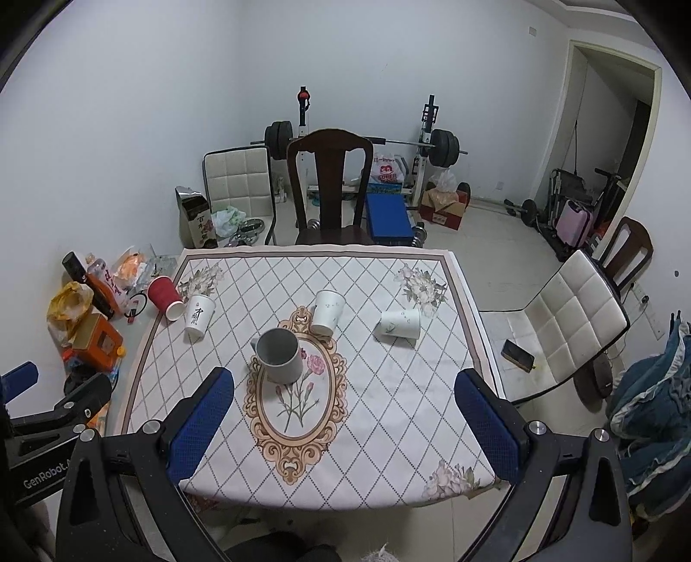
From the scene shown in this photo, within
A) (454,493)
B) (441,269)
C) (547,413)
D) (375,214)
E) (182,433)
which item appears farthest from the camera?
(375,214)

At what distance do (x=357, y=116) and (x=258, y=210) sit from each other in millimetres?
1220

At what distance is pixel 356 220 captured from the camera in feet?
4.70

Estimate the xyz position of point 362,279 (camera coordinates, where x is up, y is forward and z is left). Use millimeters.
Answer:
(40, 725, -51)

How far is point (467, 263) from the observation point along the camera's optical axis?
1.88 m

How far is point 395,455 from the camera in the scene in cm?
43.1

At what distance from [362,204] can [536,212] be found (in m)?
2.26

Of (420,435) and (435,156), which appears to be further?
(435,156)

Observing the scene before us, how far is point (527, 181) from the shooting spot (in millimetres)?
2268

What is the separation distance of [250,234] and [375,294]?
3.004 ft

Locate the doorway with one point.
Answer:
[613,143]

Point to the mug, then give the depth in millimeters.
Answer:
[278,354], 511 millimeters

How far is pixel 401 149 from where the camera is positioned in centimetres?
210.8

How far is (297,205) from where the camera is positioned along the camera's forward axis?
1311mm

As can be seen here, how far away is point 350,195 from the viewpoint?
2284 mm

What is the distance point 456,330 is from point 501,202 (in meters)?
2.64

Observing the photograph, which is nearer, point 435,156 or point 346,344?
point 346,344

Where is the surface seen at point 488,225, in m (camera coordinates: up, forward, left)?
(0.678, 2.284, -1.425)

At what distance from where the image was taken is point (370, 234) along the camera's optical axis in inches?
68.95

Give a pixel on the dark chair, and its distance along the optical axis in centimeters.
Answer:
(330, 182), 124.9 centimeters
